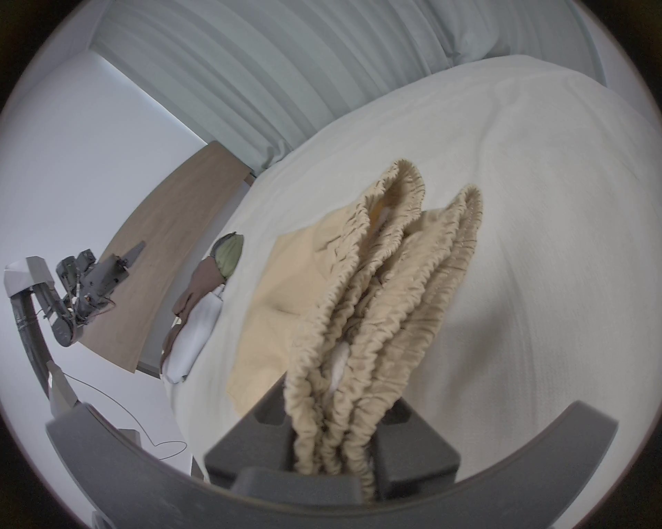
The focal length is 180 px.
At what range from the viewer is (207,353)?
0.311m

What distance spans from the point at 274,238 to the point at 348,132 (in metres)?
0.484

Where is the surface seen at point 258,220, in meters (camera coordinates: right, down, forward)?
(-0.233, -0.143, 0.546)

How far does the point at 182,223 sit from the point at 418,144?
1.126 m

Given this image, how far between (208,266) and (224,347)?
1.040 ft

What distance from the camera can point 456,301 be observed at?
113 millimetres

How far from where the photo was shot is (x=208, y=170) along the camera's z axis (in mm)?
971

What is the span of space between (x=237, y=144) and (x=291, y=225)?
118.9cm

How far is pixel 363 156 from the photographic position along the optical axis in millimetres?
336

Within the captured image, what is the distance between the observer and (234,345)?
267 mm

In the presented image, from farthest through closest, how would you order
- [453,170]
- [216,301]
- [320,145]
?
[320,145] → [216,301] → [453,170]

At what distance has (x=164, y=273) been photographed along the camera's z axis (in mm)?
698

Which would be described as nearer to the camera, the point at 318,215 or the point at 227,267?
the point at 318,215

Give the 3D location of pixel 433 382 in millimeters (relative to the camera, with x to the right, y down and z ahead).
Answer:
(69, 78, 95)

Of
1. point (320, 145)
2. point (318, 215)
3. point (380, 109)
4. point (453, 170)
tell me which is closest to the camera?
point (453, 170)

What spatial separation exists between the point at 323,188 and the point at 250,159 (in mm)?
1140

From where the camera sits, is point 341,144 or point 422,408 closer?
point 422,408

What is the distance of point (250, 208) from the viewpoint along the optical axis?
0.736 meters

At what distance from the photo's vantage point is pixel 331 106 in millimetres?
848

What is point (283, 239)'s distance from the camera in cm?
28.1

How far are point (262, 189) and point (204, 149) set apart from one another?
71.5cm

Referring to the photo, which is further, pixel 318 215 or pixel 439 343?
pixel 318 215

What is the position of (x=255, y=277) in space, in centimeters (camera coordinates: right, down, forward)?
(-15.0, 2.4, 34.2)
